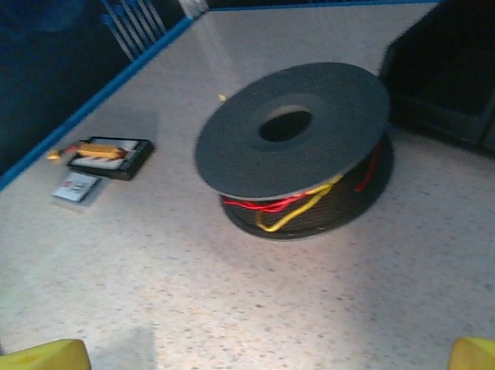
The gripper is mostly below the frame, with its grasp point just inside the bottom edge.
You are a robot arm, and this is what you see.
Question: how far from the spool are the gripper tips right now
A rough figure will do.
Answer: Approx. 253 mm.

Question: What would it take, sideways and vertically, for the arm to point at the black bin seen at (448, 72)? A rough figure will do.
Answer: 215 mm to the right, 46 mm up.

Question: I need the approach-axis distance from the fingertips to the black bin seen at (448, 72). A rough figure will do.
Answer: Approx. 387 mm.

